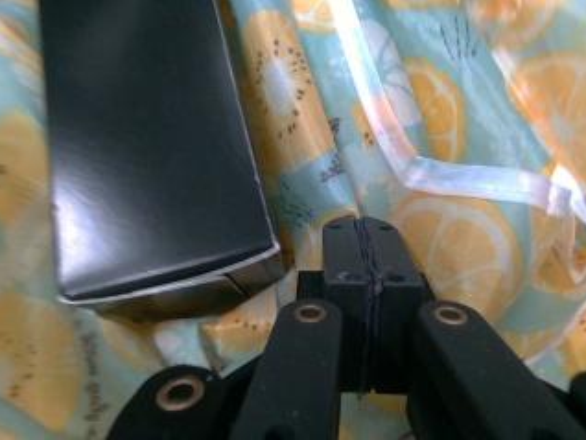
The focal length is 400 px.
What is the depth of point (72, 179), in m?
0.095
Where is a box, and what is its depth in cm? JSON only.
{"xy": [168, 247], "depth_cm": 9.0}
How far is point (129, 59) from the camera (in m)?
0.106
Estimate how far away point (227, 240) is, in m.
0.091
